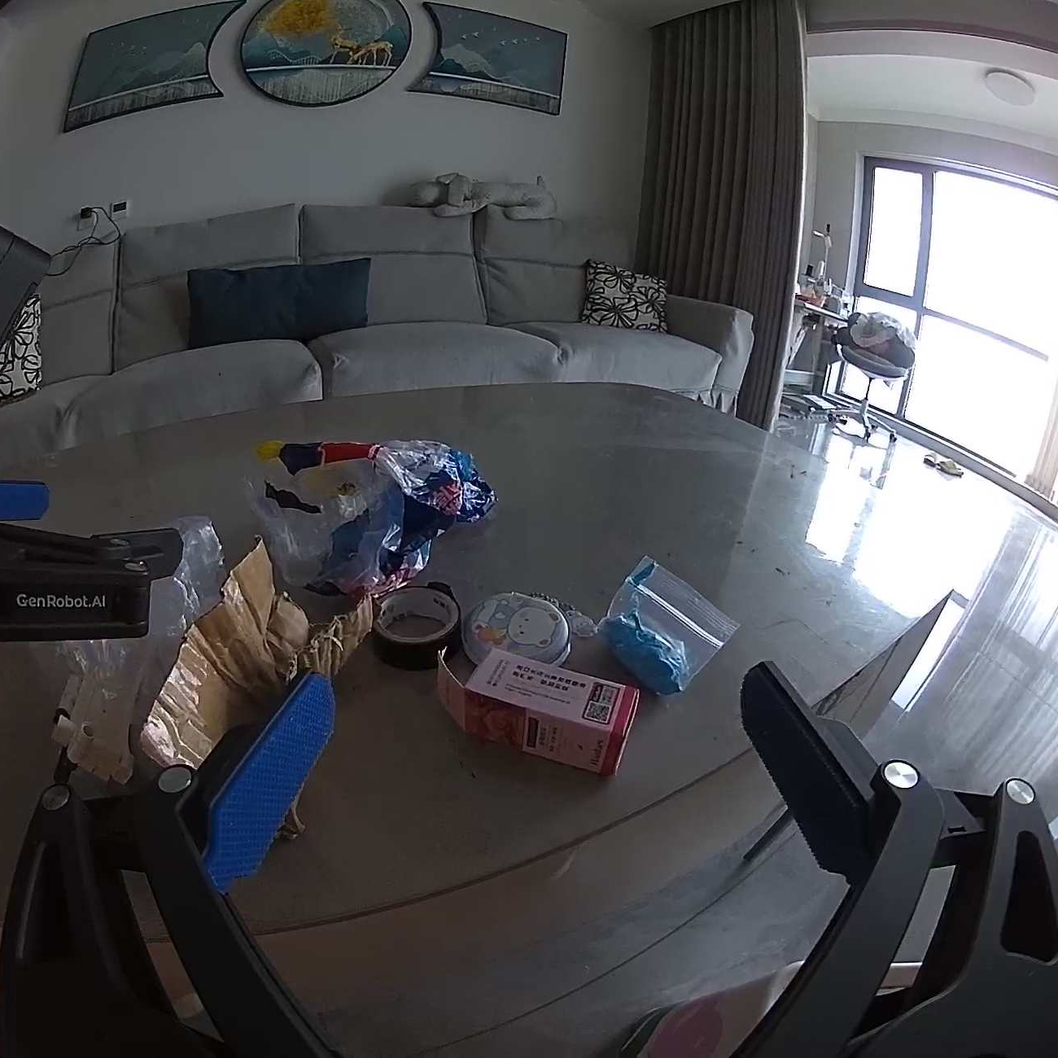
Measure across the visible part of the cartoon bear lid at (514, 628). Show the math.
Actual size ≈ 5.3 cm
Edges: (464, 628), (569, 628)
Size in the image = 569 - 464 = 105 px
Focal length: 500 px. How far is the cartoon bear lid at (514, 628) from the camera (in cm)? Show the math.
Depth = focal length * actual size / size in the image = 500 * 5.3 / 105 = 25.2 cm
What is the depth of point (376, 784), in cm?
17.4
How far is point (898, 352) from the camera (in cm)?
239.8
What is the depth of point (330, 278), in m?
1.397
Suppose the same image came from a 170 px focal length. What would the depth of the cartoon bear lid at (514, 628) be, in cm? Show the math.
Depth = focal length * actual size / size in the image = 170 * 5.3 / 105 = 8.6 cm
